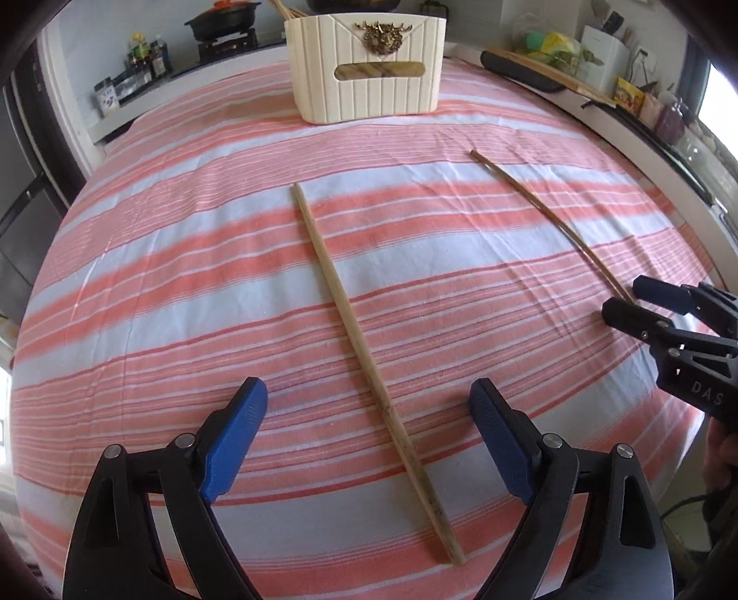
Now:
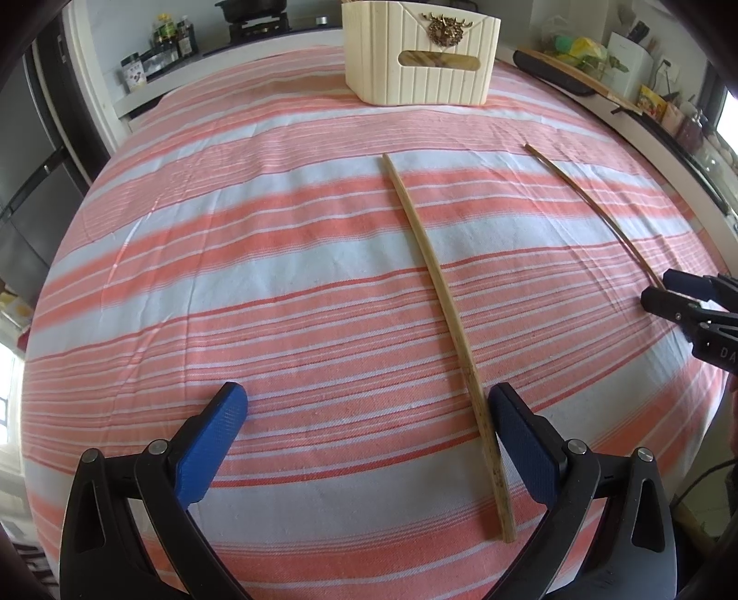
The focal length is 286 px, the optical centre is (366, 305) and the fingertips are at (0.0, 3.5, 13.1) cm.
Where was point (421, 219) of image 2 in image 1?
[329, 250]
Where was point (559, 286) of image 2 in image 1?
[483, 315]
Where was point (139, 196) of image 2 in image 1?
[97, 235]
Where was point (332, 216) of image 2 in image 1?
[244, 255]
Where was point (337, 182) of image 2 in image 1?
[255, 217]
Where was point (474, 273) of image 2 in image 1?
[377, 308]
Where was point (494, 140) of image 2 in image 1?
[435, 150]
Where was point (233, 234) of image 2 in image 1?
[163, 277]
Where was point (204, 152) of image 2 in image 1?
[152, 188]
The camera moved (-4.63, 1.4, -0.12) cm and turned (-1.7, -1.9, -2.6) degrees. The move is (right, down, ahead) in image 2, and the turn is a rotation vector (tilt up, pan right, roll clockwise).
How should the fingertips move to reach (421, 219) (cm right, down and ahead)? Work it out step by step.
Same point in image 1: (329, 250)
Lens distortion: small
Without the rotation = (329, 250) rotated by (1.7, 1.9, 2.6) degrees = (341, 240)
Shift in x = 341 − 421 = -80 px
Pixels from centre = 341 − 366 = -25 px
Depth = (focal length × move right − pixels from centre × move ahead) / shift = (286 × (-4.63) − (-25) × (-0.12)) / (-80) = (-1324.18 − 3) / (-80) = -1327.18 / (-80) = 16.6 cm
Right of the camera ≈ 3.3 cm
Down from the camera ≈ -5.2 cm
Offset = (right, down, depth) − fingertips = (3.3, -5.2, 16.6) − (0.0, 3.5, 13.1) = (3.3, -8.7, 3.5) cm
Would closing now pinch that exact spot? no
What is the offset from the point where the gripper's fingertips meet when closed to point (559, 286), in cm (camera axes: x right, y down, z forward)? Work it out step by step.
Same point in image 1: (483, 315)
Lens distortion: too large to triangulate
Depth ≈ 13.6 cm
Right of the camera ≈ 11.0 cm
Down from the camera ≈ -1.1 cm
Offset = (right, down, depth) − fingertips = (11.0, -1.1, 13.6) − (0.0, 3.5, 13.1) = (11.0, -4.6, 0.5) cm
Would closing now pinch that exact spot? no
